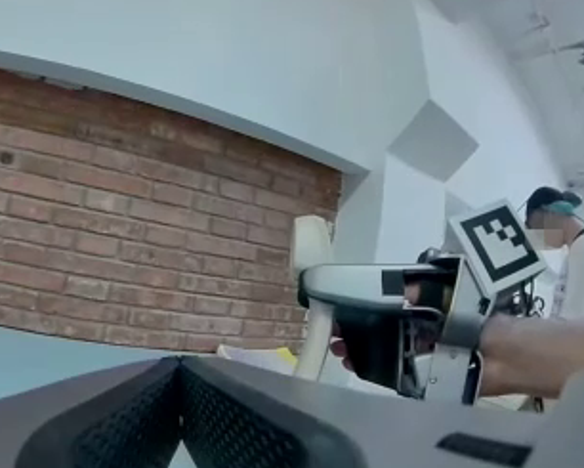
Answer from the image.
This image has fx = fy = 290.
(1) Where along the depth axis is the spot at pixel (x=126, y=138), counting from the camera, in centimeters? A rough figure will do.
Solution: about 65 centimeters
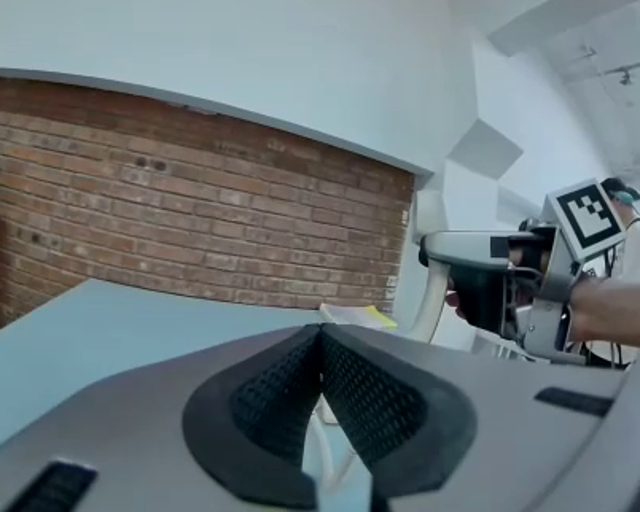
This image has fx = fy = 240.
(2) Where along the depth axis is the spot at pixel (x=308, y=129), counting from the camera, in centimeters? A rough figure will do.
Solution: about 74 centimeters
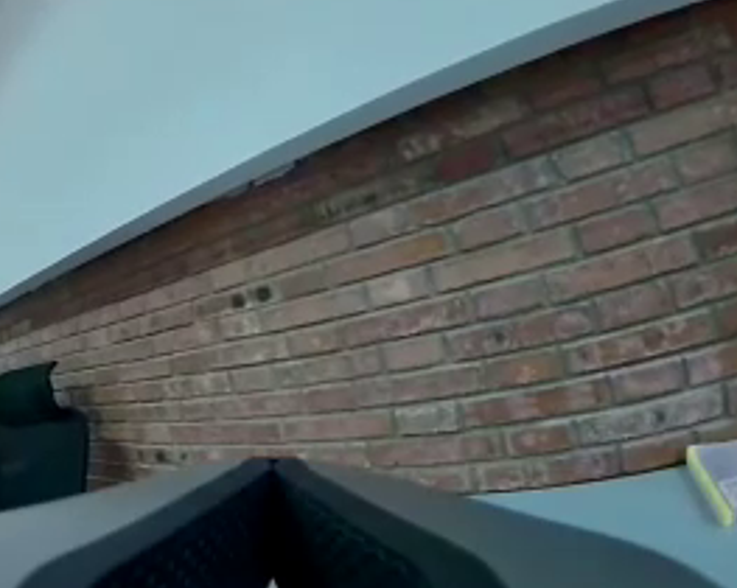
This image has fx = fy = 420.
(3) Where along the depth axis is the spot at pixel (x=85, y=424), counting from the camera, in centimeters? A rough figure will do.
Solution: about 97 centimeters
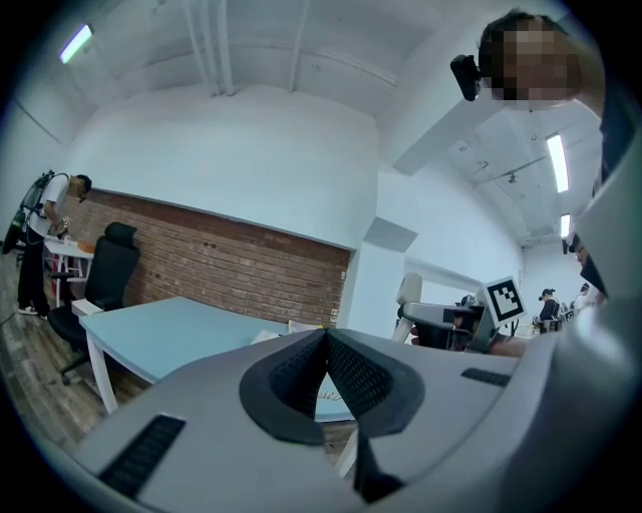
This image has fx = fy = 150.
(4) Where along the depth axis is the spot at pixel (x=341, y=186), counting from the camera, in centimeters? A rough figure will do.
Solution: about 117 centimeters
